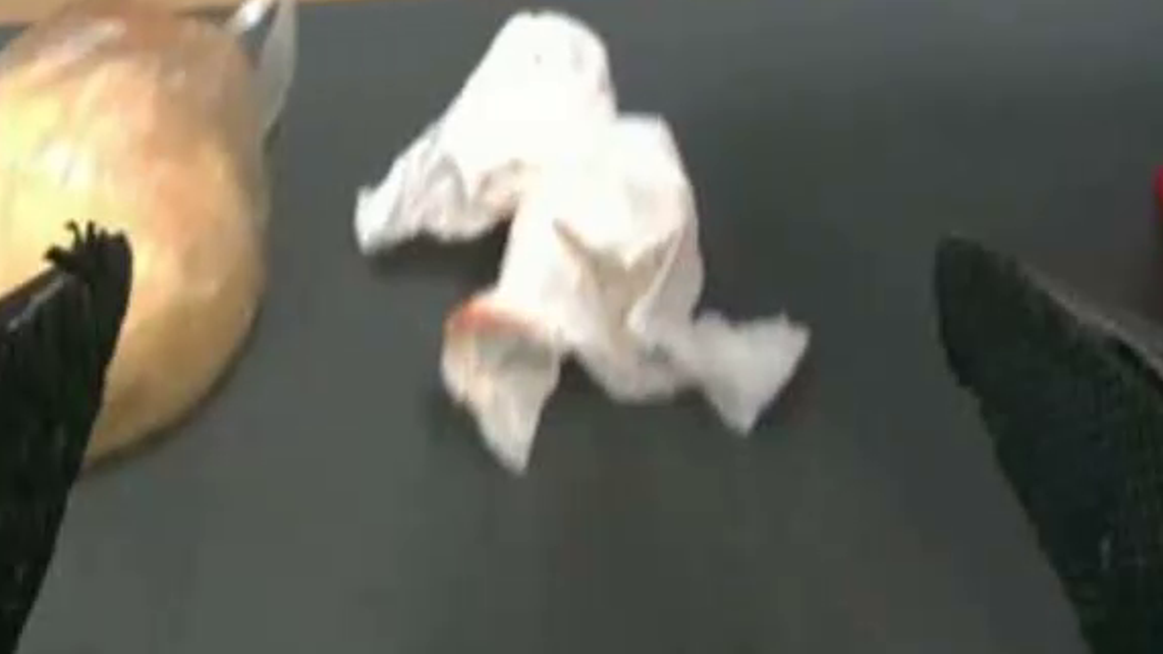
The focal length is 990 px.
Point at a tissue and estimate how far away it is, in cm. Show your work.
Position in the image: (601, 280)
Endpoints: (443, 351), (689, 184)
Span in pixels = sqrt((689 - 443)^2 + (351 - 184)^2) = 297 px
Actual span ≈ 6.1 cm
Depth = focal length * actual span / span in pixels = 990 * 6.1 / 297 = 20.3 cm
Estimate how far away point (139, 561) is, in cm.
19.7
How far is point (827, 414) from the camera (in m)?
0.22
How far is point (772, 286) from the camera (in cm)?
24.3
